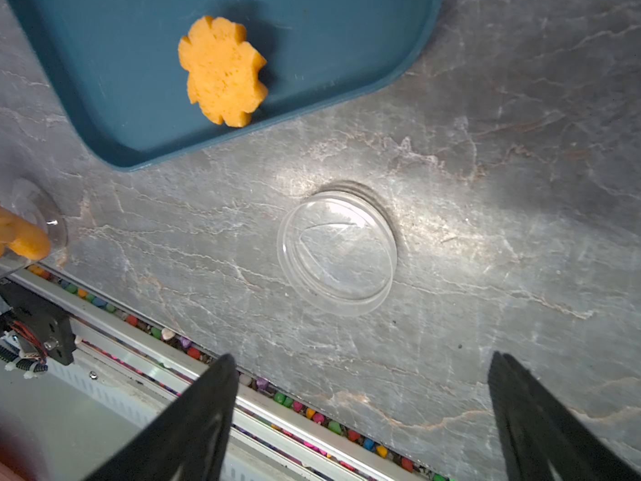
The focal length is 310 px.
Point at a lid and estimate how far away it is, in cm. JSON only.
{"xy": [337, 245], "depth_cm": 16.9}
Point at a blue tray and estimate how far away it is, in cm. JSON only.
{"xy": [334, 2], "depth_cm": 12.4}
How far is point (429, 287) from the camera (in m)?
0.161
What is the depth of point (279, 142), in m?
0.158
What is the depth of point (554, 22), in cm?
10.7
